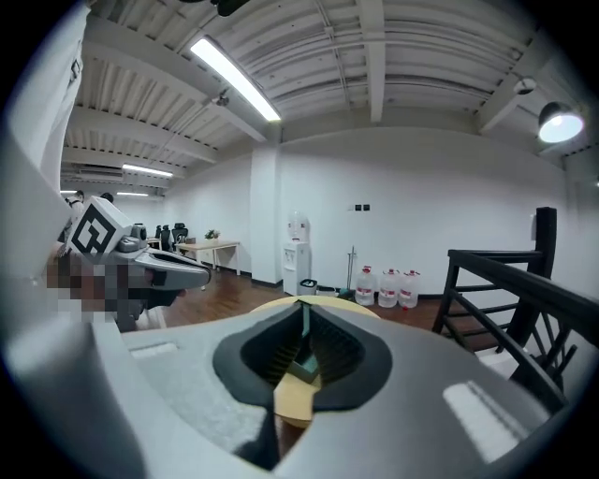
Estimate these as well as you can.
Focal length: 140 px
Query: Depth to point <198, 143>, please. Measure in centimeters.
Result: 226.4
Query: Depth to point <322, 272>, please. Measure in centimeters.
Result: 212.3
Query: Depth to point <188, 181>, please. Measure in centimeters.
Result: 336.1
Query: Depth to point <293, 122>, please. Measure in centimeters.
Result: 203.0
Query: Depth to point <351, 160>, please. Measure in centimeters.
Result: 182.4
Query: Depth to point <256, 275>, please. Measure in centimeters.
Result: 233.4
